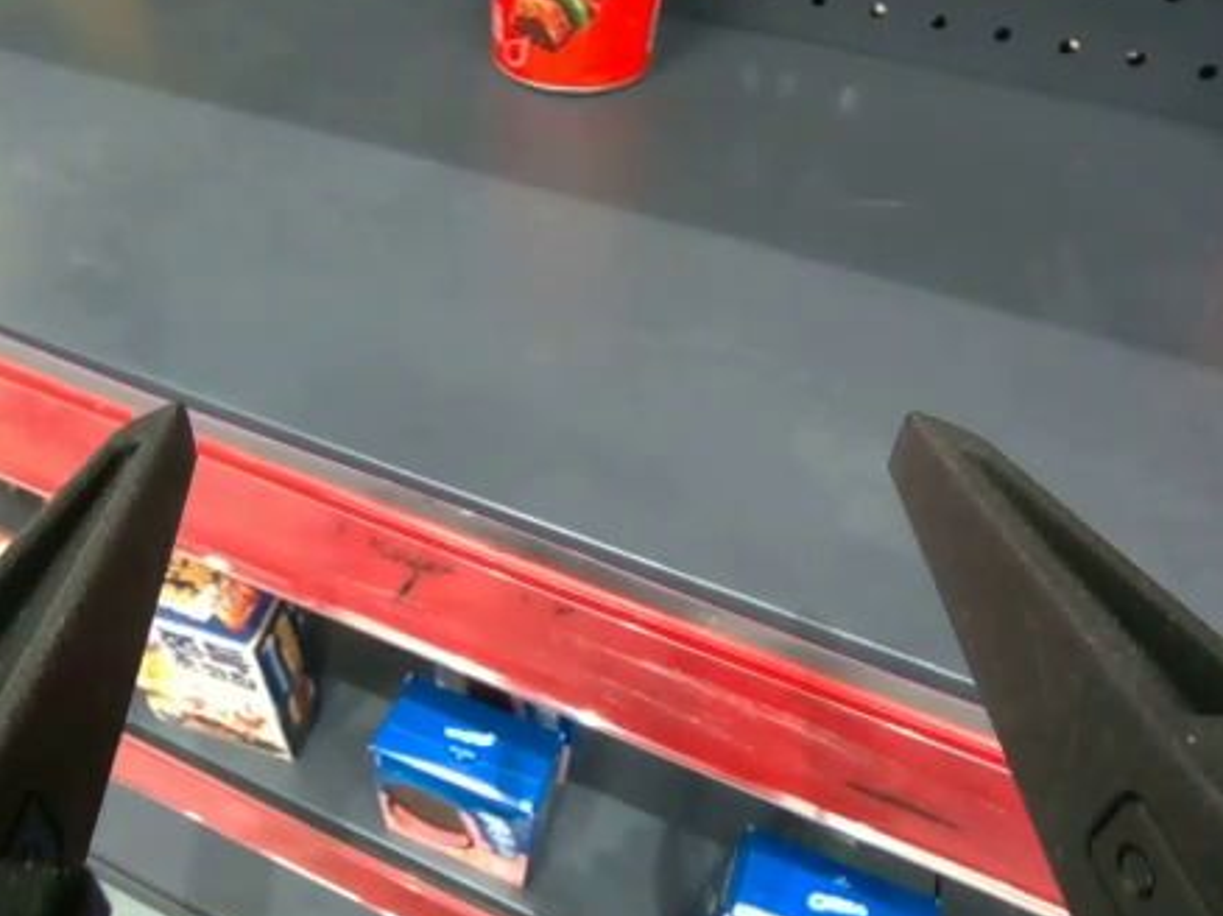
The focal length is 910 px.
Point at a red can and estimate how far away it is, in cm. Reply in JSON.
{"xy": [573, 9], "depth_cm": 35.9}
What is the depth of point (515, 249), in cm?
31.9
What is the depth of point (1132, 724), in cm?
7.7
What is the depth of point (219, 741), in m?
0.575
